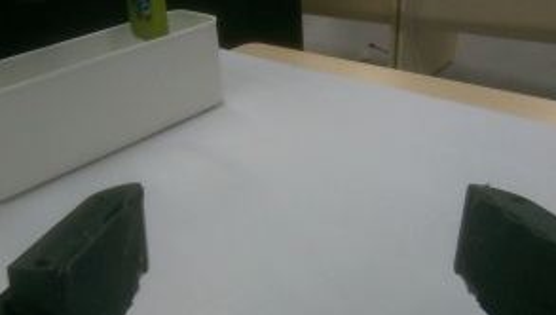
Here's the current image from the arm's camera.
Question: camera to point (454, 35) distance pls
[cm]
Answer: It's 221.9 cm away.

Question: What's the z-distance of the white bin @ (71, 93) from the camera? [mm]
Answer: I'd estimate 356 mm.

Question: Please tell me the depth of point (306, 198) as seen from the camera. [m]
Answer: Roughly 0.320 m.

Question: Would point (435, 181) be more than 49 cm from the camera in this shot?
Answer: No.

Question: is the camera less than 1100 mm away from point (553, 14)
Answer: No.

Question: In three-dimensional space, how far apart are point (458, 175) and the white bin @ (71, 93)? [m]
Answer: roughly 0.329 m

